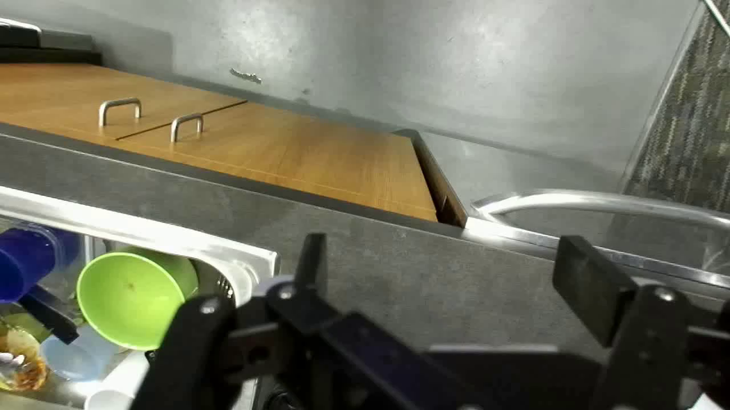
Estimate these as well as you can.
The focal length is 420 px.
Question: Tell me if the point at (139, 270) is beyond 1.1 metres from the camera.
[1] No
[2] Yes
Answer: [1] No

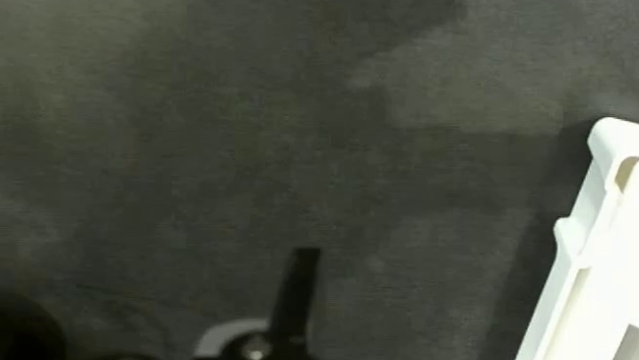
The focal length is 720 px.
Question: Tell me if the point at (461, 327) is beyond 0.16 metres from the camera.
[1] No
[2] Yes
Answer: [2] Yes

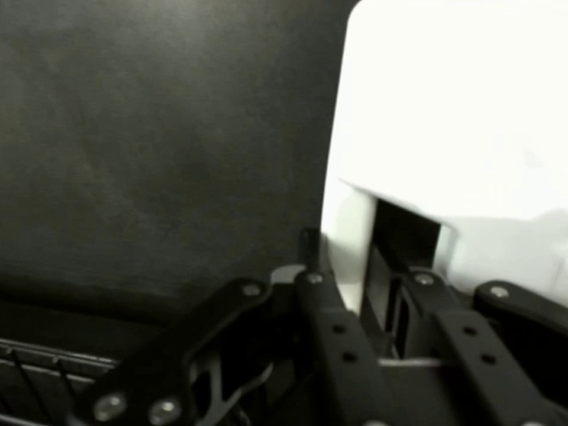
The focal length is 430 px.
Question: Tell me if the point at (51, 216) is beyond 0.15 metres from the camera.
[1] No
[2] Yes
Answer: [2] Yes

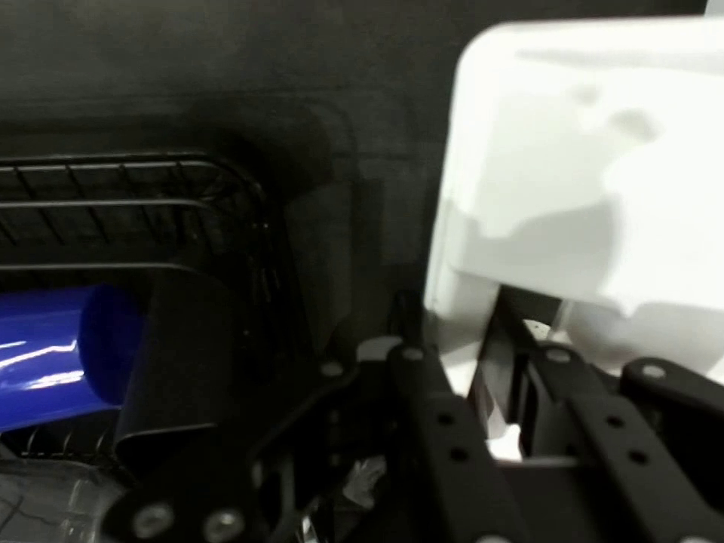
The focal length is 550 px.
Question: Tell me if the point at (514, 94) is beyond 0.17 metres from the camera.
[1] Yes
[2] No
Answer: [2] No

